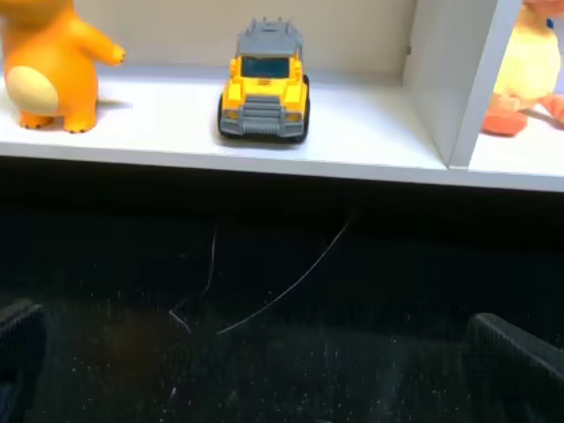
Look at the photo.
[request] Measure the width of the toy located at (262, 108) from the image.
[reply] Approximately 5.3 centimetres.
